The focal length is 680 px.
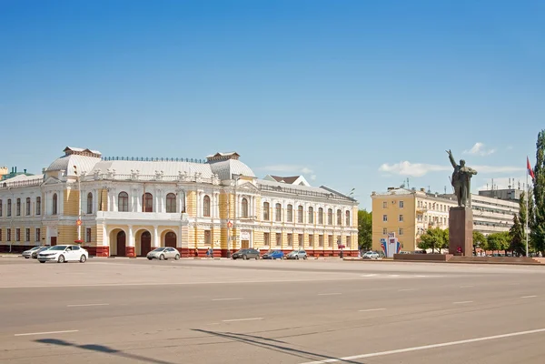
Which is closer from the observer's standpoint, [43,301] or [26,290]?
[43,301]

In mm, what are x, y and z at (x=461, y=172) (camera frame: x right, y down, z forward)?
(15694, -790, 56438)

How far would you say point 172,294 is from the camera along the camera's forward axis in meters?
21.8

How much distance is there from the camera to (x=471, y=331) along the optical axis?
534 inches

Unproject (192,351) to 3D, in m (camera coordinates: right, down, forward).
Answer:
(-1.27, 2.68, 10.77)

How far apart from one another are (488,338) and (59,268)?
32.7 m

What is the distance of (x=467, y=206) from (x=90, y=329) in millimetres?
46585

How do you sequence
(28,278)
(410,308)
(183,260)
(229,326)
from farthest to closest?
(183,260)
(28,278)
(410,308)
(229,326)

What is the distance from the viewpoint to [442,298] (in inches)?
846

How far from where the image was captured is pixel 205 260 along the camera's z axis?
229 ft

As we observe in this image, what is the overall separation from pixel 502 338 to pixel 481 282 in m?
18.6

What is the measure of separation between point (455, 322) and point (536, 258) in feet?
159

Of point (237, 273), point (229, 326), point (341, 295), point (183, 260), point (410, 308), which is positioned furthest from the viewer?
point (183, 260)

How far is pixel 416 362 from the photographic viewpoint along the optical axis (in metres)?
10.2

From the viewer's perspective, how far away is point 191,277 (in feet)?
109

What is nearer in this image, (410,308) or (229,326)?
(229,326)

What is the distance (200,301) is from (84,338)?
7449mm

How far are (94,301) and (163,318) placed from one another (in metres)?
4.63

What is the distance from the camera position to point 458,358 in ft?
34.6

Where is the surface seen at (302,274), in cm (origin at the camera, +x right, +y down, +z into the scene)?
(169, 512, 3784)

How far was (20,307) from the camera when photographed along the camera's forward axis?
17.0 meters

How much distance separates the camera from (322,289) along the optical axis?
81.5 feet

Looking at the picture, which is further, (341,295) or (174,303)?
(341,295)
